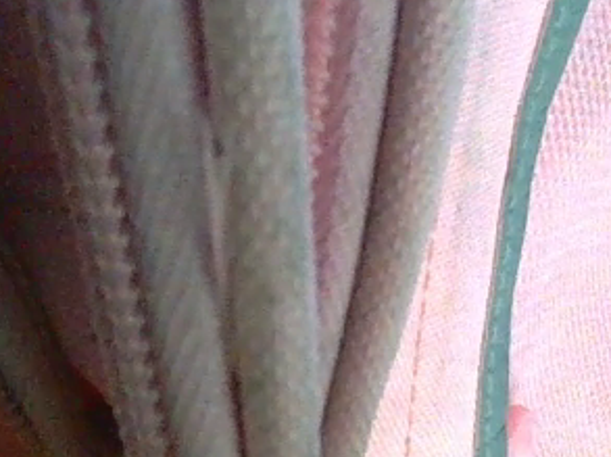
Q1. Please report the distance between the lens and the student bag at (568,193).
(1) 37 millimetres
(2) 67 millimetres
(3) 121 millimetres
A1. 3

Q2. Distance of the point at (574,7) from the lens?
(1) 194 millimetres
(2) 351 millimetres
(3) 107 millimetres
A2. 3

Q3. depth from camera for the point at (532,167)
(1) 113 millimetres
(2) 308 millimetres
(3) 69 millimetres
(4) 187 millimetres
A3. 1

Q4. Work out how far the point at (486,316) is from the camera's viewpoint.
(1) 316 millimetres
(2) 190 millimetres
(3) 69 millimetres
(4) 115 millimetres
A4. 4

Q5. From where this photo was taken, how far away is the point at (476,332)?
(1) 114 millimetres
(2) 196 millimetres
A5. 1

